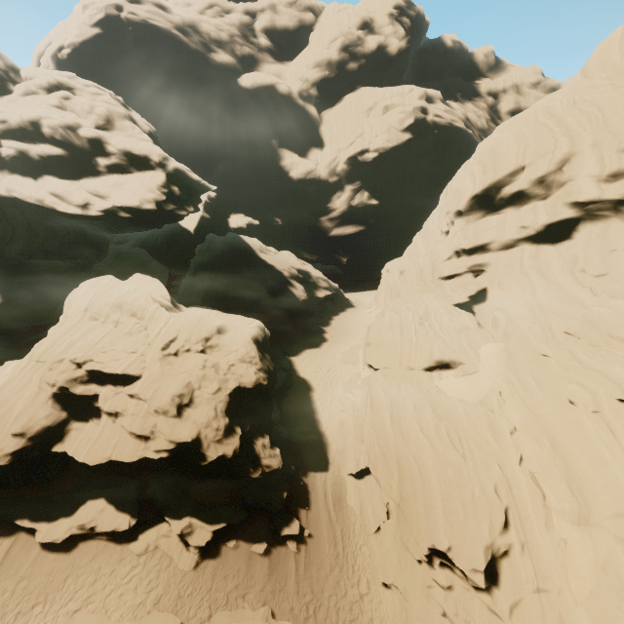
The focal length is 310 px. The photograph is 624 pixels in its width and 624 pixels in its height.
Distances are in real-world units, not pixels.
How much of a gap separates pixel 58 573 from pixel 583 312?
105 ft

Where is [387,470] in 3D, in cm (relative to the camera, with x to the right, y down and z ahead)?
(420, 882, 1736)

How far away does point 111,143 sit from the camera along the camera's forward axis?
107 feet

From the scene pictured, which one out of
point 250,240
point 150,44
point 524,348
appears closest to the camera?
point 524,348

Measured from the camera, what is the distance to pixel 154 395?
16109mm

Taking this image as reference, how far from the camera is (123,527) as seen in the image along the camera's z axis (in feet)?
46.3

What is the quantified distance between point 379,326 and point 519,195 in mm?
16471

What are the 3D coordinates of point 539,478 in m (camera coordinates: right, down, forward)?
(10.86, 7.93, 14.88)

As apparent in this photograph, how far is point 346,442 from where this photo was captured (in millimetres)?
21203

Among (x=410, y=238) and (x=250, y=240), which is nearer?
(x=250, y=240)

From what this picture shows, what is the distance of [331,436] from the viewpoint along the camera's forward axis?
72.3 feet

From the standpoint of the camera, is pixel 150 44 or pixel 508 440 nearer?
pixel 508 440

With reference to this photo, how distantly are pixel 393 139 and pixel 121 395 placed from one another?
66.2 metres

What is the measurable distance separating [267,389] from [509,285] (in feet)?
71.6

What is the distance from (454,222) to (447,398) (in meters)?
20.5

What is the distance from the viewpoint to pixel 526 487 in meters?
14.4

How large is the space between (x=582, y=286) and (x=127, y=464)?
3191 centimetres

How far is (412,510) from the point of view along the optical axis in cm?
1498

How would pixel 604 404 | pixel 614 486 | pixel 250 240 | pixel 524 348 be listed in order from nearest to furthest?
pixel 614 486 < pixel 604 404 < pixel 524 348 < pixel 250 240

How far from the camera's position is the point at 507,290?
26.8 m

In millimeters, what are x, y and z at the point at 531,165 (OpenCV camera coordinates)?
(17859, -11919, 25344)

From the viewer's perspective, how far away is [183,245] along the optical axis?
181 ft

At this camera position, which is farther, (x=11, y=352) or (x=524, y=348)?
(x=11, y=352)
